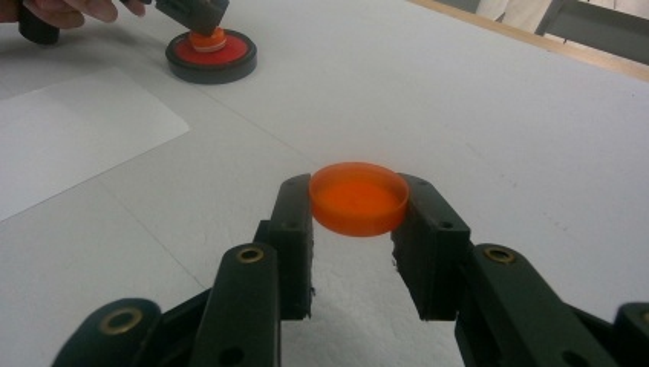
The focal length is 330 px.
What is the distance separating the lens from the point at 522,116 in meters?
0.250

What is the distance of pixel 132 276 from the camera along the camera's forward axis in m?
0.143

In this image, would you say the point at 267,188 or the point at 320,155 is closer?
the point at 267,188

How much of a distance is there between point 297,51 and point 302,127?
108 millimetres

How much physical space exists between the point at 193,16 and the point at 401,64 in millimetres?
170

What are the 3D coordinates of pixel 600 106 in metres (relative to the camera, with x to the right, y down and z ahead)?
(0.225, -0.063, 0.269)

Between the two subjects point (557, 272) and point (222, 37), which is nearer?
point (557, 272)

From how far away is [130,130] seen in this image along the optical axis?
20.6cm

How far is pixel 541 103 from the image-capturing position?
0.872 ft

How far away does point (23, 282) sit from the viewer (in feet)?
0.450

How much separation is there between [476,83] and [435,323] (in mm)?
217

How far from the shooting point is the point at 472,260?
0.224ft

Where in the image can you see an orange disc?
(358, 199)

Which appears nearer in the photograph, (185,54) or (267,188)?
(267,188)

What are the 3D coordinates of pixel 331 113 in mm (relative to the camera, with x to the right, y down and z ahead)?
(5, -49, 234)

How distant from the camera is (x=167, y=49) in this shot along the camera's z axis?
0.830ft

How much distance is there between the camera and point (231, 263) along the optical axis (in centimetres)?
6.5

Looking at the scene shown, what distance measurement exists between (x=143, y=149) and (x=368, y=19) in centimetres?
27.1
